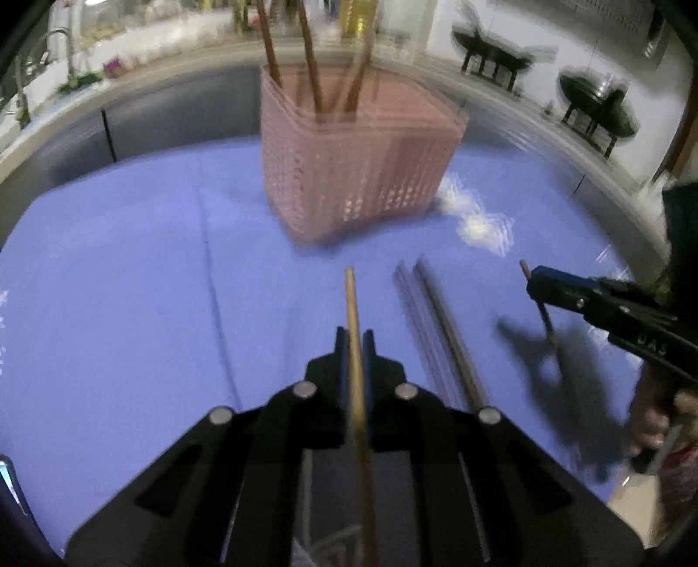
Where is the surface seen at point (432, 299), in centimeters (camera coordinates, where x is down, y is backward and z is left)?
(1.9, -21.0, -6.3)

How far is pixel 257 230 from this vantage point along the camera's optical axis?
217mm

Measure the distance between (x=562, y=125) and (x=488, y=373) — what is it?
2.585 ft

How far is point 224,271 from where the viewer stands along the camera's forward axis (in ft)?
0.611

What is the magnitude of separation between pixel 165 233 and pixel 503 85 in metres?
1.012

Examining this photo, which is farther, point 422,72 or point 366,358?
point 422,72

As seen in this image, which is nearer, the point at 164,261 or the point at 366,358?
the point at 366,358

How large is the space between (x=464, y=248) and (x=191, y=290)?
25.0 cm

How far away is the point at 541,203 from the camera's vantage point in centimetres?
39.3

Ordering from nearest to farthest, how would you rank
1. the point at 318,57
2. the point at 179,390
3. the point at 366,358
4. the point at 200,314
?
the point at 366,358 < the point at 179,390 < the point at 200,314 < the point at 318,57

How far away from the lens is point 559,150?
1.519 feet

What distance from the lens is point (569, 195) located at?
49.9 centimetres

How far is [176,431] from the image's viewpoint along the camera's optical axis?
0.373 ft

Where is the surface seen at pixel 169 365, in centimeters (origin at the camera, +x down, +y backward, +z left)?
(5.7, -13.6, 11.8)

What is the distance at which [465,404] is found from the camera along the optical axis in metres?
0.162

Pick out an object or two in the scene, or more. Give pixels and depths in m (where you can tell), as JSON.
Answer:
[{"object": "tabletop", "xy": [131, 284], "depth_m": 0.159}, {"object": "pale chopstick", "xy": [356, 349]}]

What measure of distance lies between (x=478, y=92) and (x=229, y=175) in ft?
2.102

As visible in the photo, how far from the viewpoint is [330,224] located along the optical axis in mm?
205
